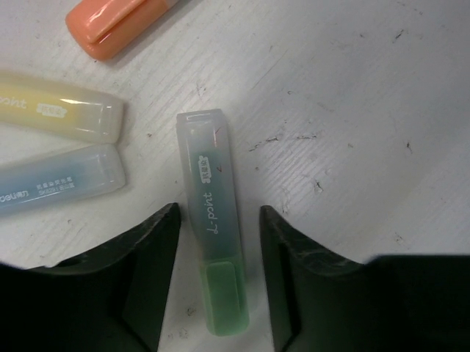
1. how big is the green highlighter lengthwise
Measure in m. Round it. Tell me briefly.
0.11 metres end to end.
2. What does the green highlighter measure across? Measure in m. Round it. Answer in a sentence.
I'd put it at 0.02 metres.
3. What's the range from the camera to the green highlighter? Measure in m. Round it. Tell me briefly.
0.14 metres or so.
